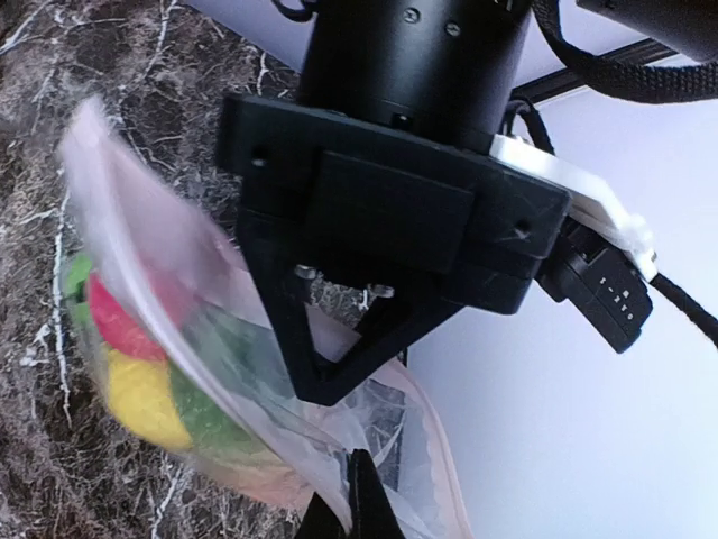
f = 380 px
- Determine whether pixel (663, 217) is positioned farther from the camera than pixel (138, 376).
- yes
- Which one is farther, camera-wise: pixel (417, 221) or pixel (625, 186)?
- pixel (625, 186)
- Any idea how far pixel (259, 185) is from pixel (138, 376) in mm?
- 162mm
